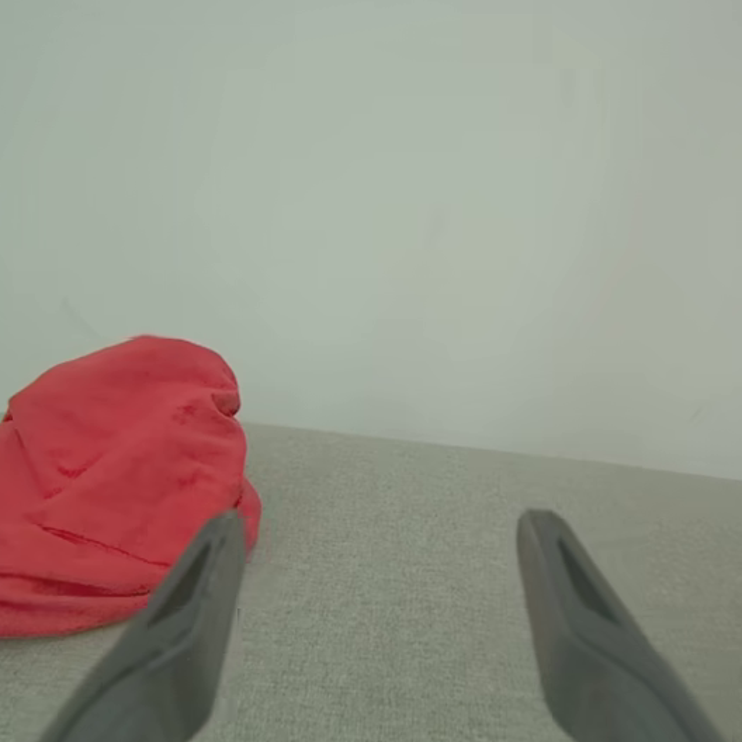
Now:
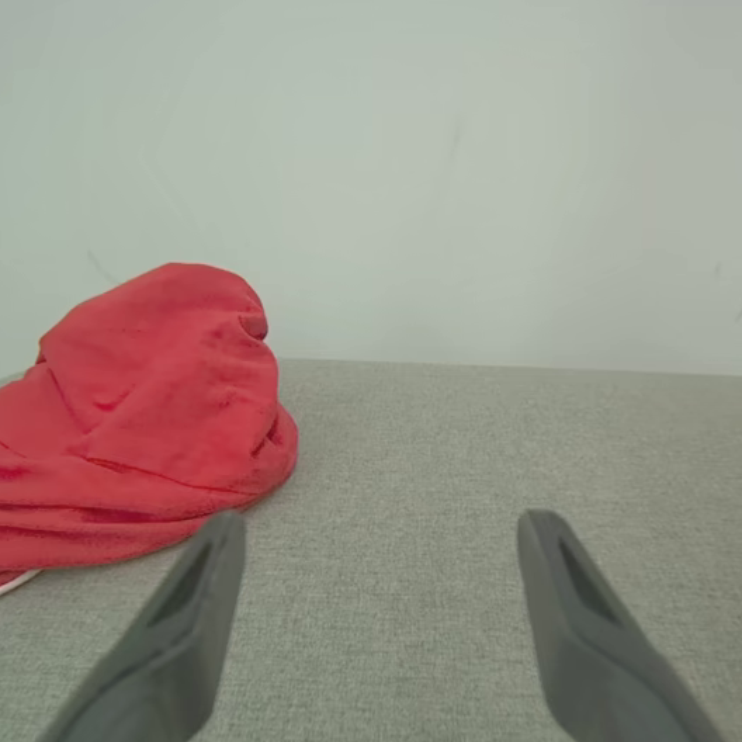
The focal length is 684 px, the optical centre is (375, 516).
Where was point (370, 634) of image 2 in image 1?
[315, 729]
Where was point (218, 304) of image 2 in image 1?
[192, 379]
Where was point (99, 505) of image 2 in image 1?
[51, 575]
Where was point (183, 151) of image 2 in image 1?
[173, 214]
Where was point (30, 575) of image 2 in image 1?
out of view
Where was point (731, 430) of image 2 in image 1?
[682, 535]
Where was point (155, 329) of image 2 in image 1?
[126, 399]
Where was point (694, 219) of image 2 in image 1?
[659, 323]
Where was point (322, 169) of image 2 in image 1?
[307, 244]
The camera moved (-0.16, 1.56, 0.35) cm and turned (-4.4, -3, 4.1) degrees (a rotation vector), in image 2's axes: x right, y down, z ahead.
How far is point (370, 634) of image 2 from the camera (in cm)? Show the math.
In image 1: (315, 729)
Lens distortion: small
Corrected for the turn = (315, 729) rotated by (4.4, 3, -4.1) degrees = (365, 675)
Parallax in y = 675 - 634 = 41 px
Pixels from centre = 675 - 516 = 159 px
Depth = (focal length · move down - pixels from centre · move ahead) / parallax = (684 · 1.56 - 159 · 0.35) / 41 = (1067.04 - 55.65) / 41 = 1011.39 / 41 = 24.7 cm
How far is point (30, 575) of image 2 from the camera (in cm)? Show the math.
In image 1: out of view, so can't triangulate
Depth ≈ 26.8 cm
